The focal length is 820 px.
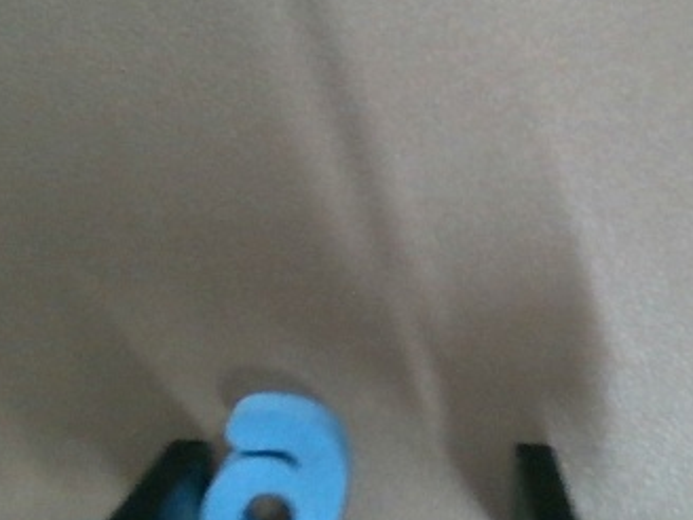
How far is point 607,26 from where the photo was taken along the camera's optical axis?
137 mm

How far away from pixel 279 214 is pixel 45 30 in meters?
0.052

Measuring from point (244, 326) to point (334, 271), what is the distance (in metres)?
0.019

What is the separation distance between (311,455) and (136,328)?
0.039 meters

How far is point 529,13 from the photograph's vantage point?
13.7cm

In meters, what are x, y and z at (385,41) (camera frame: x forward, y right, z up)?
(0.140, 0.007, 0.038)

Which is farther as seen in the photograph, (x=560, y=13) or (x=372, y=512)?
(x=372, y=512)

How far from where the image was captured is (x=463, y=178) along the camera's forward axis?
14.4 centimetres

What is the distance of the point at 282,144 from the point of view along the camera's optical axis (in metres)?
0.145

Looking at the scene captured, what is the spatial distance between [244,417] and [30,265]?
0.047 meters

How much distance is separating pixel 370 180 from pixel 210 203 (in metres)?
0.029

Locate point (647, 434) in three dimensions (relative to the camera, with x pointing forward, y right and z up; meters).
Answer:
(0.151, 0.056, -0.032)

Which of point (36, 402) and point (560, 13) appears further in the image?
point (36, 402)

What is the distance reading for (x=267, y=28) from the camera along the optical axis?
0.141 m

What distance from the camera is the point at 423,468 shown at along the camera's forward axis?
0.155 m

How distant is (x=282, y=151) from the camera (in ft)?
0.476

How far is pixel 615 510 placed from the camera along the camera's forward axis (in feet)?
0.507

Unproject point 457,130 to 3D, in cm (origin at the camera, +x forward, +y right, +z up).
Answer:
(14.2, 2.0, 2.3)

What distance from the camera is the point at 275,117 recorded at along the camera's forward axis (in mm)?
144

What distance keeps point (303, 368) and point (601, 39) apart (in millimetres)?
80
